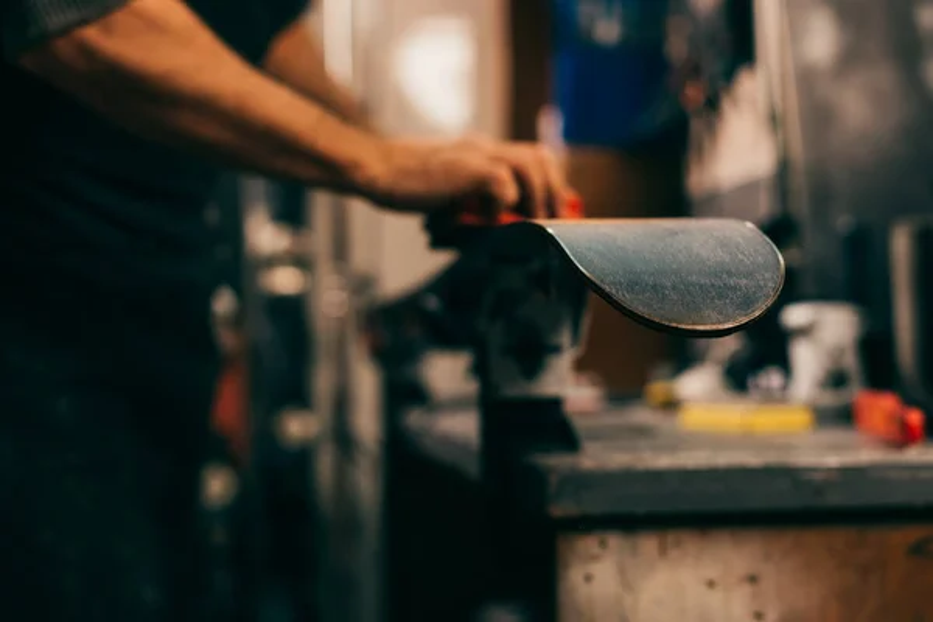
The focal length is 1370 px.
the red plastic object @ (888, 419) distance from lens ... 1.58 metres
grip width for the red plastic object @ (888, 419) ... 0.05 metres
